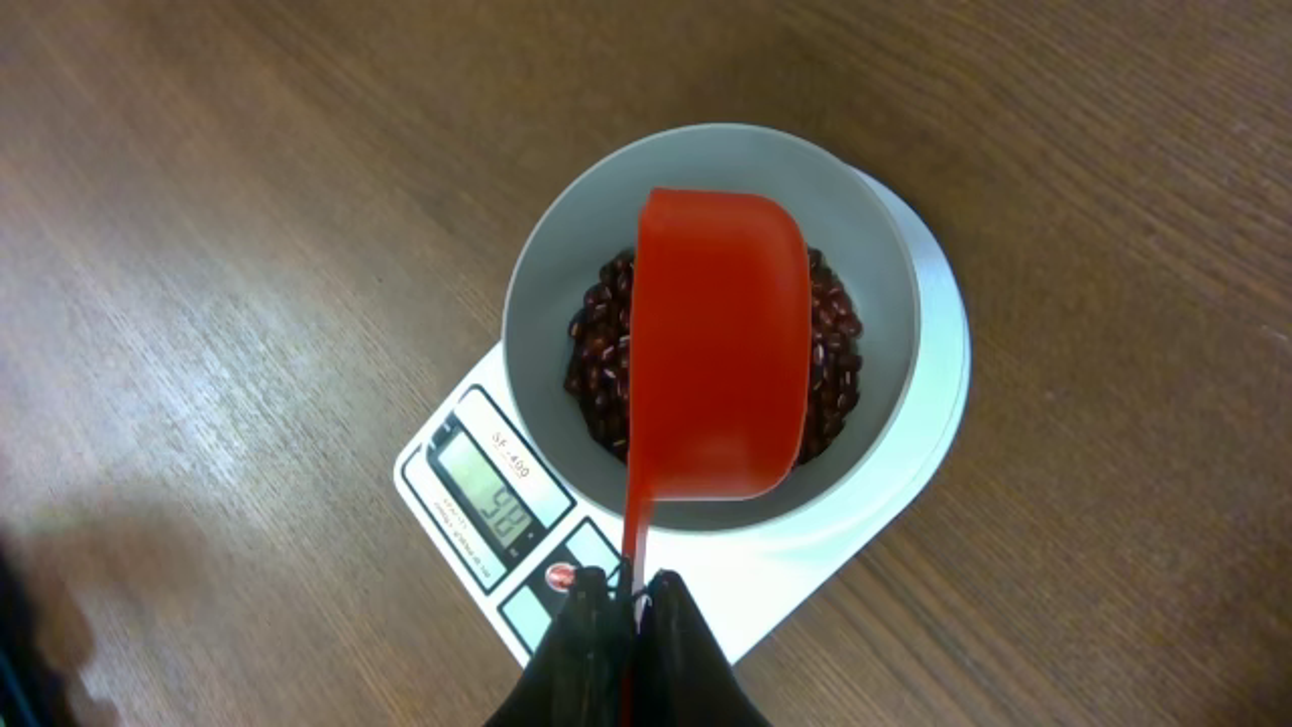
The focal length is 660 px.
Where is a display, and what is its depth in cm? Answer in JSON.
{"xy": [505, 515], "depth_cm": 26.3}
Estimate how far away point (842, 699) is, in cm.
23.4
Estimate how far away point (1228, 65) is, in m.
0.239
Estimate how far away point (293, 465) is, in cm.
31.9
